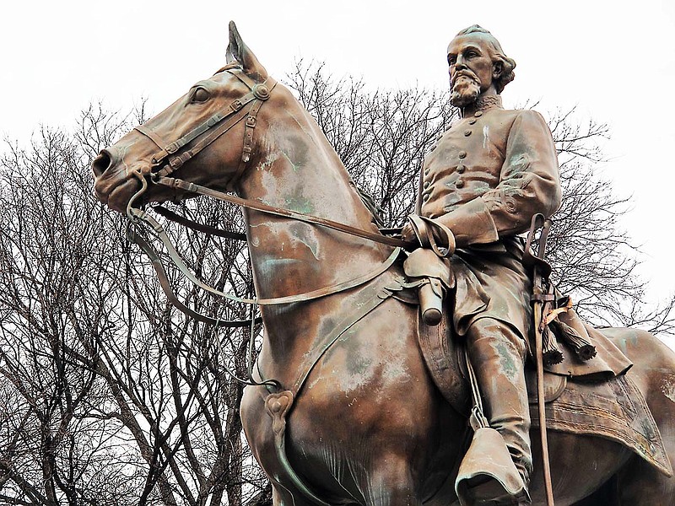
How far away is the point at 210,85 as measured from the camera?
575 cm

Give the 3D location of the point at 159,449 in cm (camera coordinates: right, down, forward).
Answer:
(-286, 316, 1684)

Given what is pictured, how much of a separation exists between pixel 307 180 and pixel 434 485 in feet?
5.86

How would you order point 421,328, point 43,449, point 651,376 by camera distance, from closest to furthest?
point 421,328
point 651,376
point 43,449

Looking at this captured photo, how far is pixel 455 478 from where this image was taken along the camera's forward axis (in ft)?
18.5

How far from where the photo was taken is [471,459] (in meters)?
4.92

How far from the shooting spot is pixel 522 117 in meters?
6.36

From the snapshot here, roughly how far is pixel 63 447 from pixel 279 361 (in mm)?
11681

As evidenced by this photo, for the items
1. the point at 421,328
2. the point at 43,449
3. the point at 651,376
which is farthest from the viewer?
the point at 43,449

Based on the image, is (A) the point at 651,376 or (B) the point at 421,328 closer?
(B) the point at 421,328

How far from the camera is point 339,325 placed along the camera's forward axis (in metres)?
5.43

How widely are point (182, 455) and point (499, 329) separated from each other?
12788mm

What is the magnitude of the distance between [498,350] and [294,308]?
109 centimetres

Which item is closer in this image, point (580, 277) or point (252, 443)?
point (252, 443)

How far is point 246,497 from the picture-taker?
1703cm

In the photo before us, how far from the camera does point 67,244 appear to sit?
17.9 meters

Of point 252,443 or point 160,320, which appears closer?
point 252,443

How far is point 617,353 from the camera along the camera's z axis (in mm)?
6379

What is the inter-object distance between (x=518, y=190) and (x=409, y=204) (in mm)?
12176

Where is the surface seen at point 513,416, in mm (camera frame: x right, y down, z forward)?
(893, 829, 5312)

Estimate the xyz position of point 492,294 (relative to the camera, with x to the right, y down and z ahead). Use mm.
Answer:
(838, 226, 5660)

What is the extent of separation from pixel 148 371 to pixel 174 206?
10.2 feet

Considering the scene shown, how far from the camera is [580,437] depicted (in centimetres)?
594
